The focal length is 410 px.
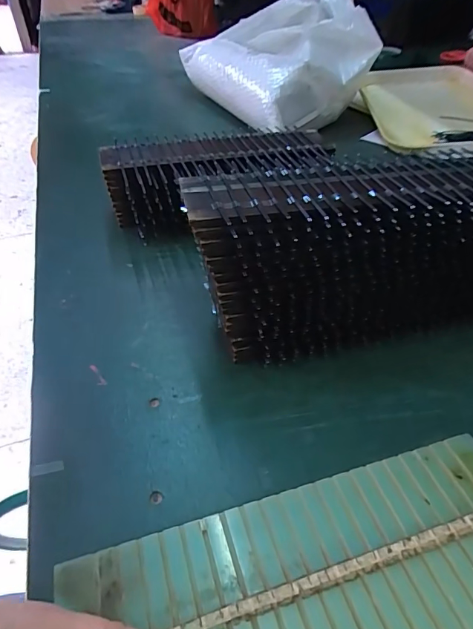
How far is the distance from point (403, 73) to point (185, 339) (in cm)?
80.1

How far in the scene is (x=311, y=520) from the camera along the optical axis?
24.7 centimetres

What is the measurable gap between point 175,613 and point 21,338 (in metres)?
1.315

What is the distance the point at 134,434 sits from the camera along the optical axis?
11.36 inches

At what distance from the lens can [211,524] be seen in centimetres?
24.3

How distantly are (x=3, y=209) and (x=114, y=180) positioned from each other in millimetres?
1792

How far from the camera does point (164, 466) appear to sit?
0.888 ft

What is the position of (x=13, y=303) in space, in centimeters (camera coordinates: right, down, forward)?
(-78.8, -4.1, 145.2)

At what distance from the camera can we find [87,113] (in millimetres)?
778

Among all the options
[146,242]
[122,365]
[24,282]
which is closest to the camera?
[122,365]

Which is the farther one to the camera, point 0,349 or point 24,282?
point 24,282

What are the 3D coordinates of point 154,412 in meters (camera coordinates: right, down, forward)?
(-0.060, 0.071, 0.303)

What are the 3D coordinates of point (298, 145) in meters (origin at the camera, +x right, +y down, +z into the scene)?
(0.073, -0.198, 0.480)

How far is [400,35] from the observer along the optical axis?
1.213 meters

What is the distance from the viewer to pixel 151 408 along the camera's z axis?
0.306 metres

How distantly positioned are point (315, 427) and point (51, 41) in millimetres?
1317

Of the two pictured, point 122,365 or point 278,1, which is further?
point 278,1

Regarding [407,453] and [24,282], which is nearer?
[407,453]

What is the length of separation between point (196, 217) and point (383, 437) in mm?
196

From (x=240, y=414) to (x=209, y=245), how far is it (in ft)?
0.407

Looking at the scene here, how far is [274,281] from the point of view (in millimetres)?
285

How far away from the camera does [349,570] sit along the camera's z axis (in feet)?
0.732

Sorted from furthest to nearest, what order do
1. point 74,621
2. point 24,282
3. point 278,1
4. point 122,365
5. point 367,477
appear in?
point 24,282 → point 278,1 → point 122,365 → point 367,477 → point 74,621
